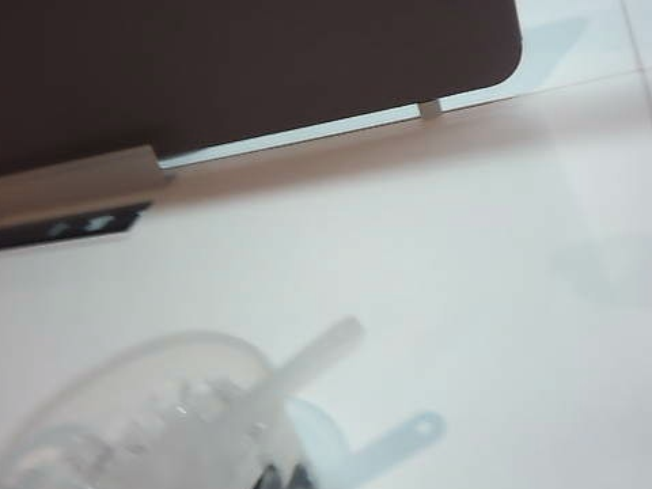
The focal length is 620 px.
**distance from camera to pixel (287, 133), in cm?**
72.2

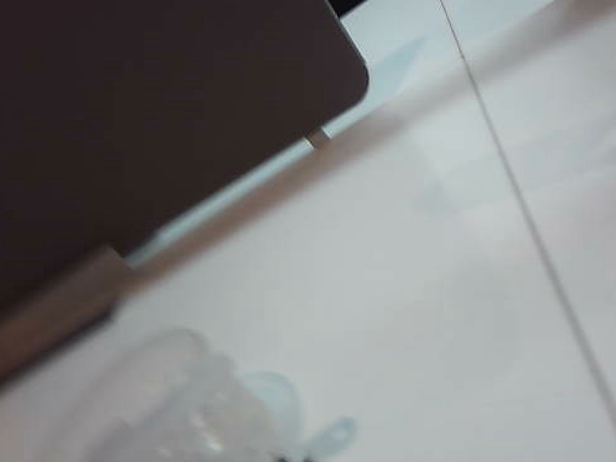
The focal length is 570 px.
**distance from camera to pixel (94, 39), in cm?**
66.9

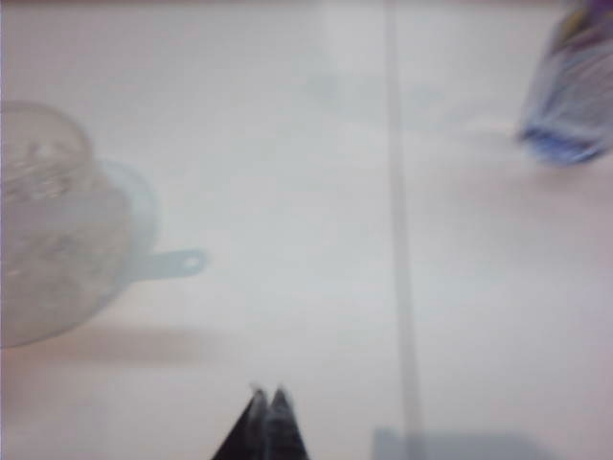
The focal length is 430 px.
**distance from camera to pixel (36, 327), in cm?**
27.5

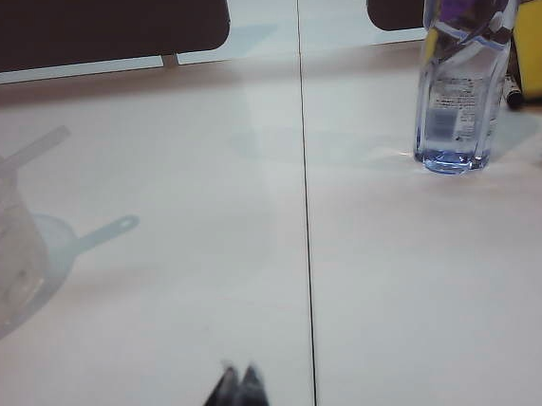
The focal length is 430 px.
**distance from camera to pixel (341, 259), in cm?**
29.8

